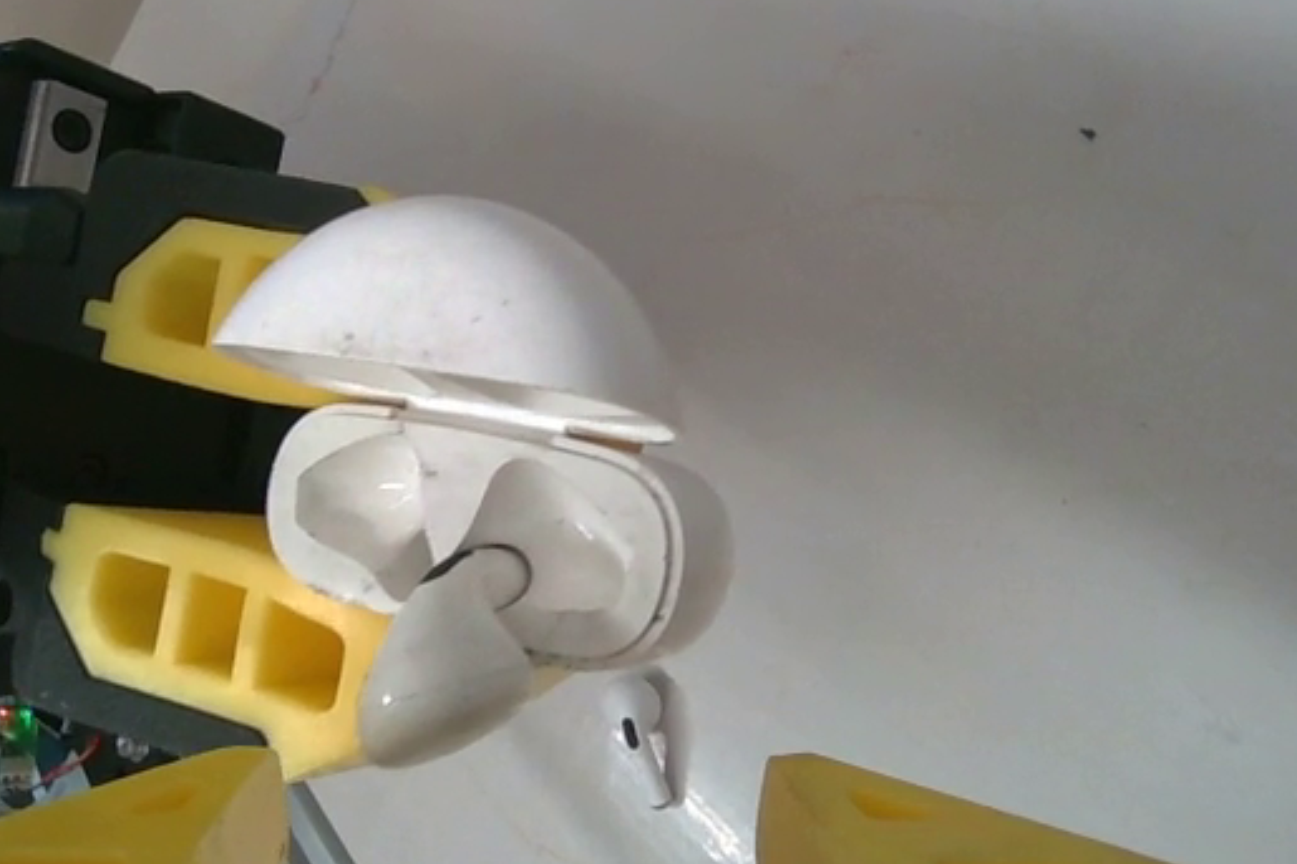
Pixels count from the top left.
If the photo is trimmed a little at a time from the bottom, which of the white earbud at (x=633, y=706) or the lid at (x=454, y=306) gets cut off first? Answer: the white earbud
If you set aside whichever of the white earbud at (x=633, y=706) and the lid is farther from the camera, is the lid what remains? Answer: yes
